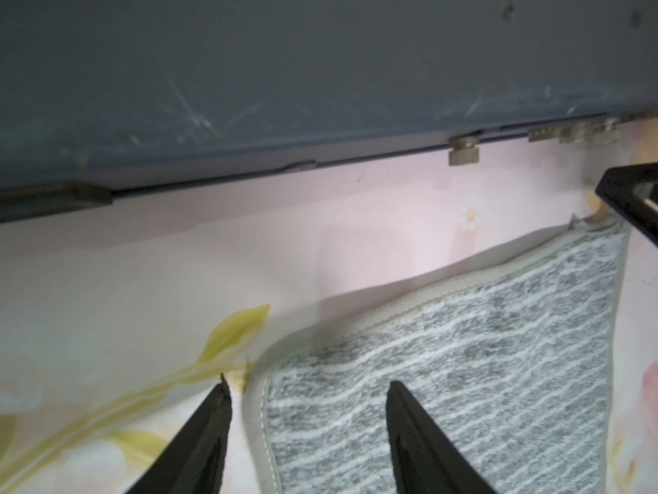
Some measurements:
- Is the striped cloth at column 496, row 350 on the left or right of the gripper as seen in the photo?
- right
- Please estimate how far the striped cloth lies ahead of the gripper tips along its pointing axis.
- 4.9 cm
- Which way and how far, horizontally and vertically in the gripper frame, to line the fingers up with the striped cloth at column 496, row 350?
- 10.4 cm to the right, then 3.2 cm down
